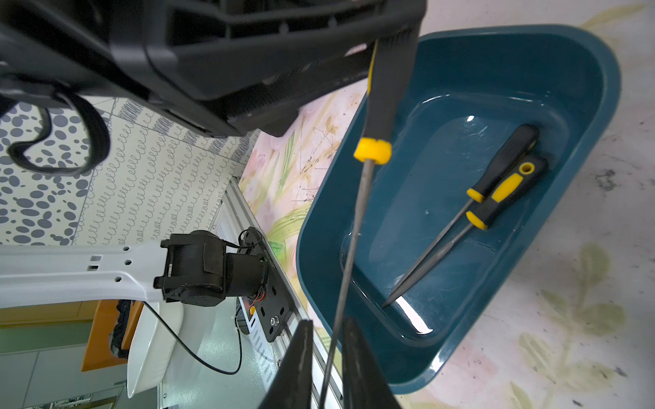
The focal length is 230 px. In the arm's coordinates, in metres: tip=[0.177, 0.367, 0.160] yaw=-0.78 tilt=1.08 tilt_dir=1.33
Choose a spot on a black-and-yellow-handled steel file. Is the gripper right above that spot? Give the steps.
Black-and-yellow-handled steel file: pixel (522, 178)
Spot straight below the gripper: (446, 318)
Gap right in the picture ≈ 0.073 m
Gap up in the picture ≈ 0.088 m
Picture right, in the arm's axes = (cos(yaw), sin(yaw)) = (cos(-0.78), sin(-0.78)) = (0.711, -0.703)
Picture up, in the arm's axes = (-sin(yaw), cos(yaw)) = (0.703, 0.711)
Move = gap right * picture right + gap up * picture up = 0.073 * (0.711, -0.703) + 0.088 * (0.703, 0.711) = (0.114, 0.011) m
Target = tip + move = (0.177, 0.367) + (0.114, 0.011) = (0.291, 0.378) m
Distance to move = sqrt(0.114^2 + 0.011^2) = 0.115 m
Lined up (within 0.02 m)? 0.115 >= 0.02, so no
